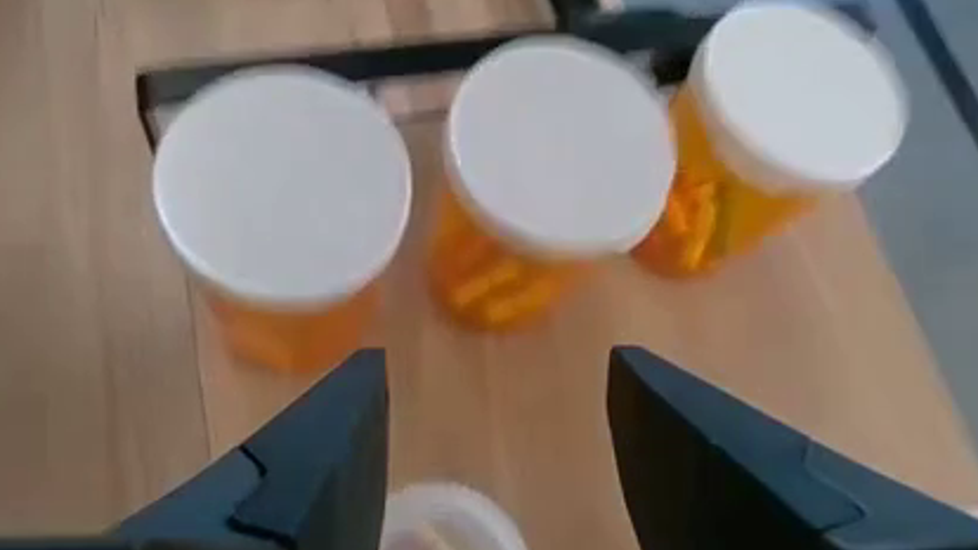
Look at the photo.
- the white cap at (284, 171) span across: 4.3 centimetres
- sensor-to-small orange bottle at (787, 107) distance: 15.6 centimetres
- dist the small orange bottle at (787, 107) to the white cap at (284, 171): 10.2 centimetres
